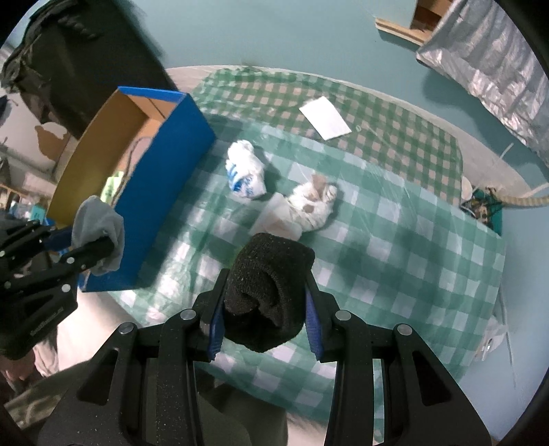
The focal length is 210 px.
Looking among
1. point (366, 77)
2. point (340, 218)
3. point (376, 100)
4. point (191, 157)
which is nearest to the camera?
point (340, 218)

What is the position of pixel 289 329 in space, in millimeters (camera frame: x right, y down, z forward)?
(11, 51, 91)

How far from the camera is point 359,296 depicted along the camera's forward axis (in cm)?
24.8

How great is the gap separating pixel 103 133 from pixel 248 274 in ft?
1.427

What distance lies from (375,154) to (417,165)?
0.169m

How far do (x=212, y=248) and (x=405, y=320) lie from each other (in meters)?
0.298

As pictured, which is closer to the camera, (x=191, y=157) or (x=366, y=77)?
(x=191, y=157)

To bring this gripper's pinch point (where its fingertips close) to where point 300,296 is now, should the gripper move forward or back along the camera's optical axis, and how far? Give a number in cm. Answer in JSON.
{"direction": "back", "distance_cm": 3.4}

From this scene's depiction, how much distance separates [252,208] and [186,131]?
0.146m

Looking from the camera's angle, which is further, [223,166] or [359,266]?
[223,166]

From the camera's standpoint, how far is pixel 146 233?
0.932 feet

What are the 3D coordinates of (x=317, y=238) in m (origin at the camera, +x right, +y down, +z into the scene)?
(0.068, 0.022, 0.274)

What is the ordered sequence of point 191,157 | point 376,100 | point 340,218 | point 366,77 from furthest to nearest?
1. point 376,100
2. point 366,77
3. point 191,157
4. point 340,218

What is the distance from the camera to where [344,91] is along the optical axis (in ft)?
2.130

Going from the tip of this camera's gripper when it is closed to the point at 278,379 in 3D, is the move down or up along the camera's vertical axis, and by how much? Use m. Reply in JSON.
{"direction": "down", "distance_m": 0.184}

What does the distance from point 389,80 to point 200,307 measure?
2.793ft

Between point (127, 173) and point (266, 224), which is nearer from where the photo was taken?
point (266, 224)

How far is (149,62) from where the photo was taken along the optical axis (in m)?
0.715

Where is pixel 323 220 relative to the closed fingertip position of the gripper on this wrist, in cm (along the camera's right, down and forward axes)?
(6.8, -3.9, 11.9)

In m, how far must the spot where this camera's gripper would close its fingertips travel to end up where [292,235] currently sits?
0.120

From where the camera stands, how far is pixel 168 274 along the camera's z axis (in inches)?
11.52

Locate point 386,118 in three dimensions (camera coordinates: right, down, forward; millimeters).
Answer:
(448, -385, 629)

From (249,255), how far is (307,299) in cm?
3.4

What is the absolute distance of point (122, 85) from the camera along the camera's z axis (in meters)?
0.657

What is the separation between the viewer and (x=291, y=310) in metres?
0.090

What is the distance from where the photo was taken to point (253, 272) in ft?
0.301

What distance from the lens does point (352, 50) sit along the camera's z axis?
19.32 inches
